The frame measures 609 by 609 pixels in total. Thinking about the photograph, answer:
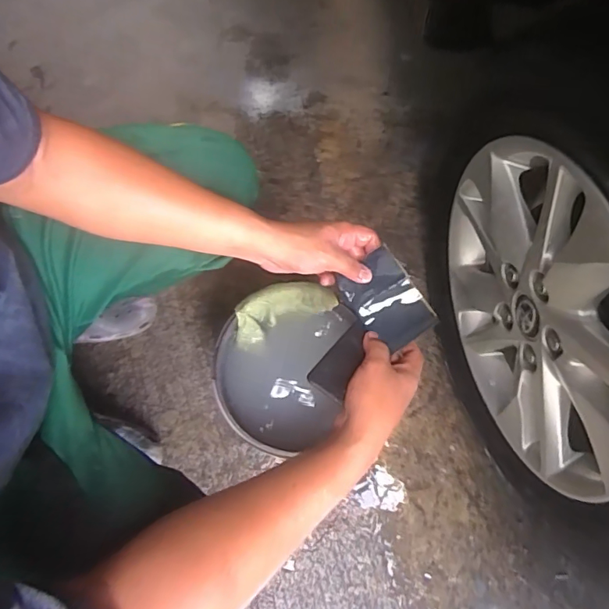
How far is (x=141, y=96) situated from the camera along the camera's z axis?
3.262ft

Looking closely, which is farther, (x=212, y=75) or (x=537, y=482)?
(x=212, y=75)

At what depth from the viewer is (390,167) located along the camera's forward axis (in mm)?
963

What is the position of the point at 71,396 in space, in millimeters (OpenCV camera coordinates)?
(-239, 94, 484)

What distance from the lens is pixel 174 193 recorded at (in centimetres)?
47.6

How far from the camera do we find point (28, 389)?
0.40 m

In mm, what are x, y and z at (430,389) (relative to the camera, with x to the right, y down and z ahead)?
(234, 159, 877)

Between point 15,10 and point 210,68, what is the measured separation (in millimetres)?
438

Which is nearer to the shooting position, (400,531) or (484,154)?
(484,154)

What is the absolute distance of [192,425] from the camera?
0.84 m

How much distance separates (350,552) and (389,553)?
0.07 metres

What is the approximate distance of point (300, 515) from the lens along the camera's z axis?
0.39 m

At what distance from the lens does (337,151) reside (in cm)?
97.5

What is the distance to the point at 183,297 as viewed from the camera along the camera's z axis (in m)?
0.89

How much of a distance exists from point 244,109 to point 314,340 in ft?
1.86

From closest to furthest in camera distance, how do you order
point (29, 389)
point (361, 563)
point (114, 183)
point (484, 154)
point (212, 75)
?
point (29, 389) < point (114, 183) < point (484, 154) < point (361, 563) < point (212, 75)

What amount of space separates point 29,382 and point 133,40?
2.993 ft

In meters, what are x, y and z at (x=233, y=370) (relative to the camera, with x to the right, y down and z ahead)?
(-0.102, 0.094, 0.675)

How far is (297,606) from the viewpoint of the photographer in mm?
785

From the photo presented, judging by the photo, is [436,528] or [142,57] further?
[142,57]

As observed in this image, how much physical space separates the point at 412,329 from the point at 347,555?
494 mm

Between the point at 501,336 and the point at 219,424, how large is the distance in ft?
1.64

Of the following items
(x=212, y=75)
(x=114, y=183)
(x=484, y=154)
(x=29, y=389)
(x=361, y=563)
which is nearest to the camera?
(x=29, y=389)
